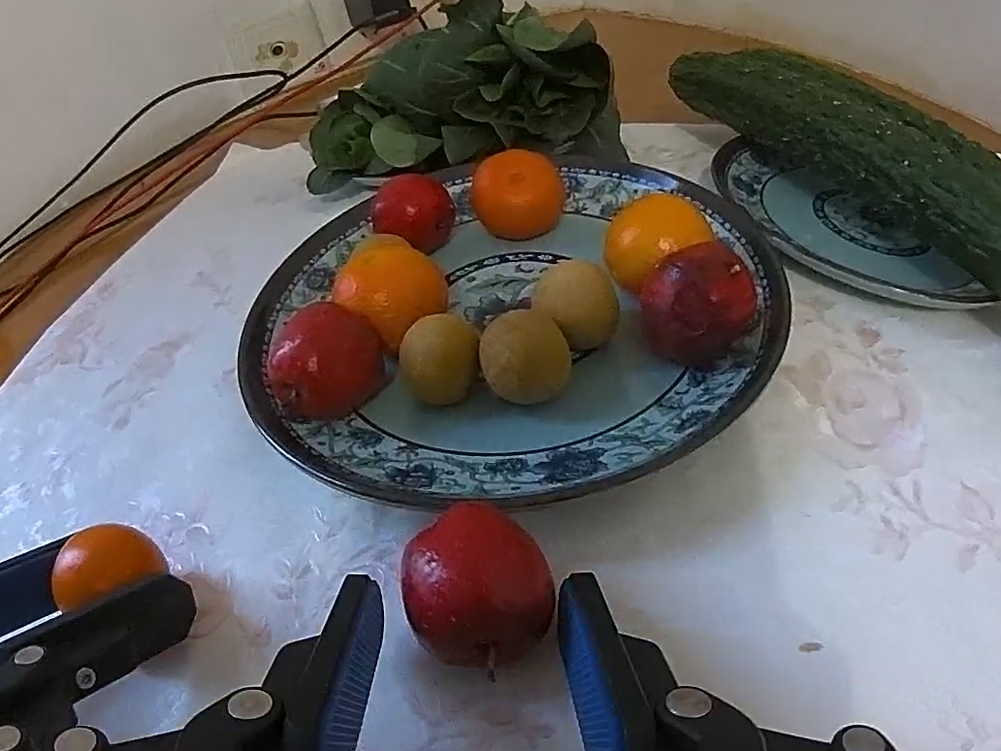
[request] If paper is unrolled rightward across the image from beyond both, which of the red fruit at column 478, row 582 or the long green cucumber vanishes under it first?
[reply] The red fruit
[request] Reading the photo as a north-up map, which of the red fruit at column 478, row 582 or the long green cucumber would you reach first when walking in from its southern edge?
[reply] The red fruit
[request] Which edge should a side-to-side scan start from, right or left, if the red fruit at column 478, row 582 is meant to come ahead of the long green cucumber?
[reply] Left
